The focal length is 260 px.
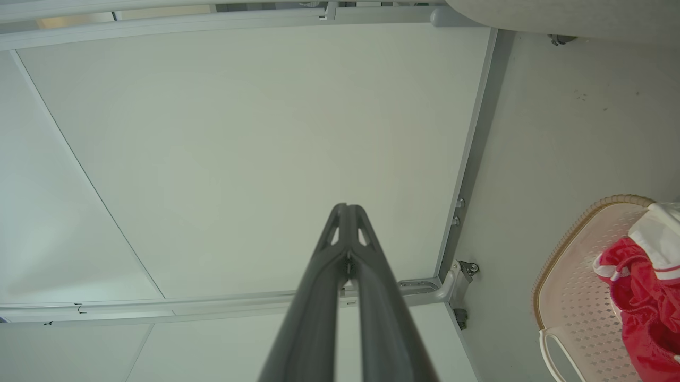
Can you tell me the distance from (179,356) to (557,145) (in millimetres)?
1274

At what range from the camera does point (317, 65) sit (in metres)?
0.663

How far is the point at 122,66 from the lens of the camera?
634mm

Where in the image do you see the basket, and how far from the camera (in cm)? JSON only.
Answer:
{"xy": [571, 297], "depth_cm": 43.5}

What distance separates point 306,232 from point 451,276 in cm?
55.0

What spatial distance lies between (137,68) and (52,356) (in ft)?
3.631

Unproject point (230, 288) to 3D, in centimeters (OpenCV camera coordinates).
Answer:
(-45.5, 41.7, 108.9)

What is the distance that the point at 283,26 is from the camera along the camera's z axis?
2.014 ft

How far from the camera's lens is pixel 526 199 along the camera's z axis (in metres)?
0.664

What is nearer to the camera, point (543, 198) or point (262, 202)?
point (543, 198)

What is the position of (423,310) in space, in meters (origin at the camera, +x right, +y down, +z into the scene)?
(0.321, 0.458, 0.983)

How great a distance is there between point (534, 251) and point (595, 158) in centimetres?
27.8

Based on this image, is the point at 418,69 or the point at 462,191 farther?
the point at 462,191

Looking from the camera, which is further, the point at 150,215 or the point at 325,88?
the point at 150,215

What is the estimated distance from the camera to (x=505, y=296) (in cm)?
76.6

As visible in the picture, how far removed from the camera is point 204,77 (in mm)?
663

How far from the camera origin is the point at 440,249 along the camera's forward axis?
3.403 feet

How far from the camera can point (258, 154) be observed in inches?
30.71
